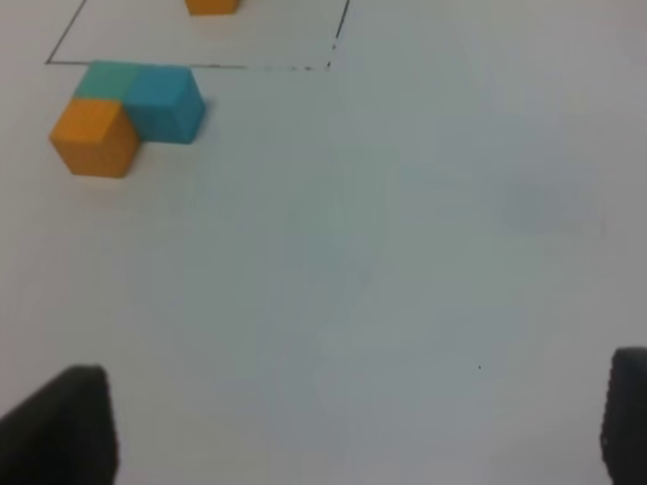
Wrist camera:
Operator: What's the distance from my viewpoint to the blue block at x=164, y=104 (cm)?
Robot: ~44 cm
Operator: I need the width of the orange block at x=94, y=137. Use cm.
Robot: ~5 cm
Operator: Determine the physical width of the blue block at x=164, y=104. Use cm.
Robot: ~6 cm
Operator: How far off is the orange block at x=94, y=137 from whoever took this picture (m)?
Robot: ~0.43 m
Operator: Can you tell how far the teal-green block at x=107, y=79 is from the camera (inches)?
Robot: ~18 in
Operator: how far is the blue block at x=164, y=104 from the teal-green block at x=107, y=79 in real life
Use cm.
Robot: ~5 cm
